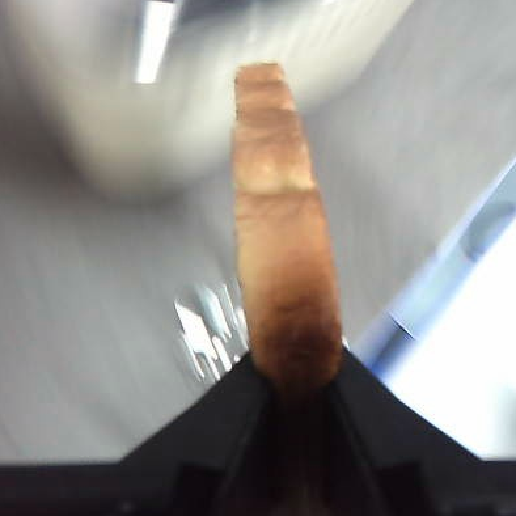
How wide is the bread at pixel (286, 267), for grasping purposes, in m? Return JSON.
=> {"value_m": 0.016}
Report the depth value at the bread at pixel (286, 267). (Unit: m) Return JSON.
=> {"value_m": 0.098}
